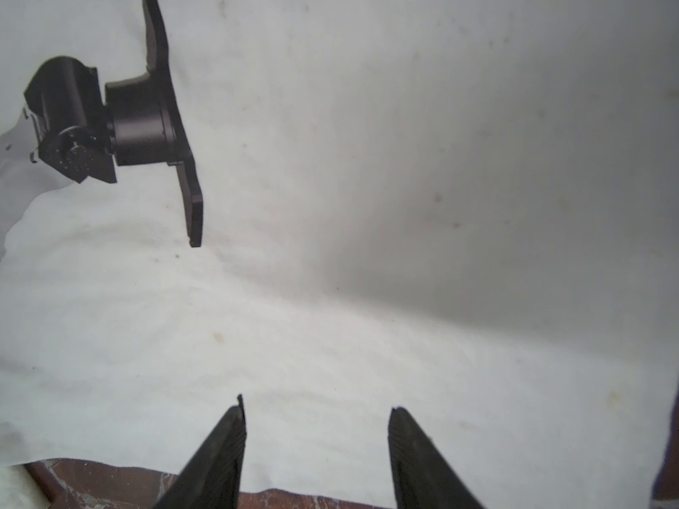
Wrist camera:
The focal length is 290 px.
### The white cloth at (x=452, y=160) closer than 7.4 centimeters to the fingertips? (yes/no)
No.

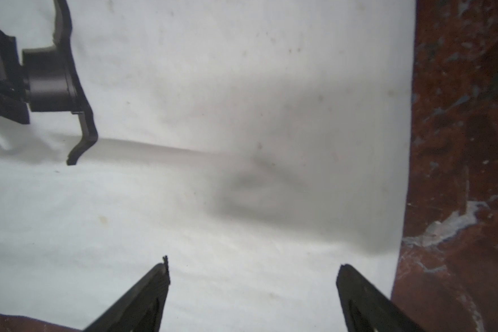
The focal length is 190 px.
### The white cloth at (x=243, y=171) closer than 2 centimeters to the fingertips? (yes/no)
No.

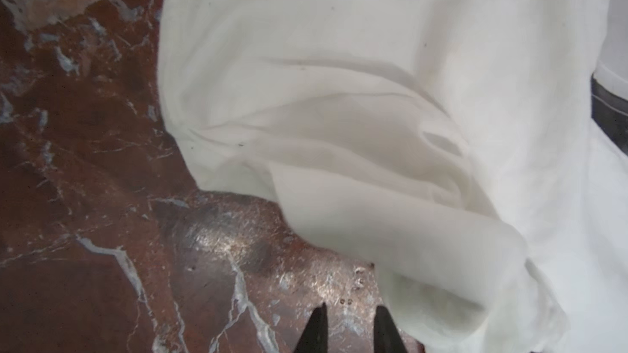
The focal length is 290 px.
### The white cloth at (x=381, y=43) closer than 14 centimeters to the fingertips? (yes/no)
Yes.

